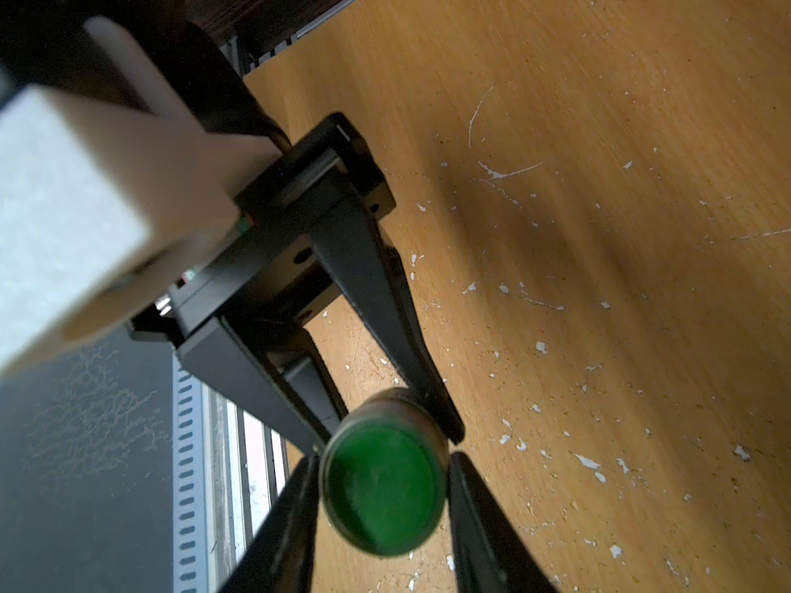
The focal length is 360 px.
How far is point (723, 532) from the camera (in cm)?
20.3
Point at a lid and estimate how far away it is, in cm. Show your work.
Location: (382, 490)
Edges: (331, 519), (435, 455)
Size in the image = √((435 - 331)² + (519 - 455)²) = 122 px
Actual size ≈ 2.9 cm
Depth = focal length × actual size / size in the image = 360 × 2.9 / 122 = 8.6 cm
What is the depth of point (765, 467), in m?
0.204
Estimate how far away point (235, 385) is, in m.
0.118
